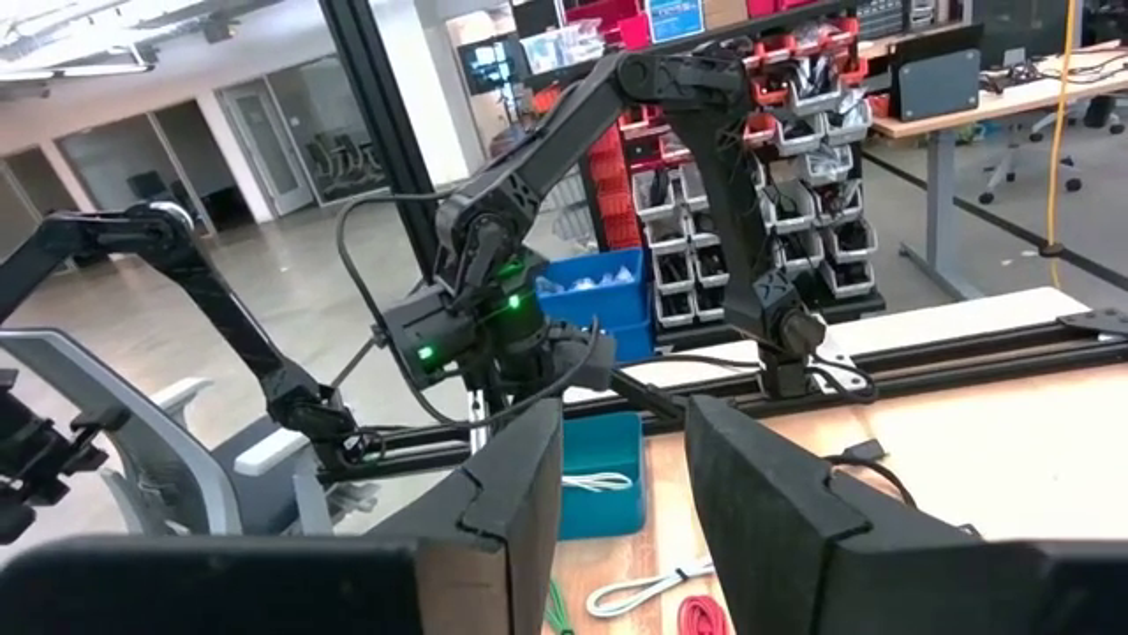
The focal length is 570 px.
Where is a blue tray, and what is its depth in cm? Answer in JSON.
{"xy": [601, 514], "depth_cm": 57.3}
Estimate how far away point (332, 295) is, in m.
4.265
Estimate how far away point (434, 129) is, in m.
5.040
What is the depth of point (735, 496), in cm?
8.0
